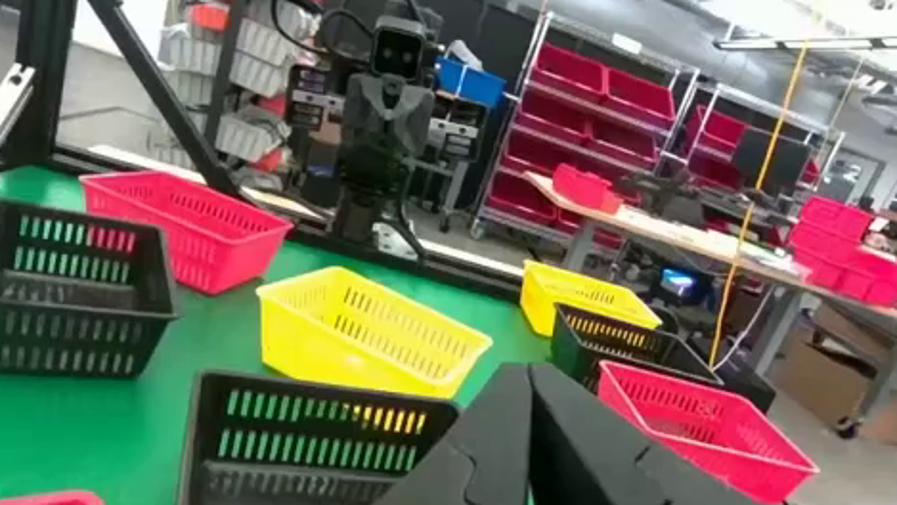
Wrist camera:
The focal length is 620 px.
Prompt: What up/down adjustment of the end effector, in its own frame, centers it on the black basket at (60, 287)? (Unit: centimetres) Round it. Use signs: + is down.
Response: 10

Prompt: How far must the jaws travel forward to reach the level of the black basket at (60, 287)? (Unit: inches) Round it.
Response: 12

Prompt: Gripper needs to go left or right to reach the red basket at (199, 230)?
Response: left

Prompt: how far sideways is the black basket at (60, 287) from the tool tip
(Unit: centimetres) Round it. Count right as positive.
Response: -30

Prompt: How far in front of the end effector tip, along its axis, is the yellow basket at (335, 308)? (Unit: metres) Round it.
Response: 0.38

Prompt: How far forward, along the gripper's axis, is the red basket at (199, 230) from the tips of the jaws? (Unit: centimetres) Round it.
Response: 37

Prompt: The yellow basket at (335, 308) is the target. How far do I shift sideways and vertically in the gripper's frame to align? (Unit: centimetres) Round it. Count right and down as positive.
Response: [-12, 15]

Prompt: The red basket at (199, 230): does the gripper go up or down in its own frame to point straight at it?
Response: down

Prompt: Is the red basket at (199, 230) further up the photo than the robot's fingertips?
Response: yes

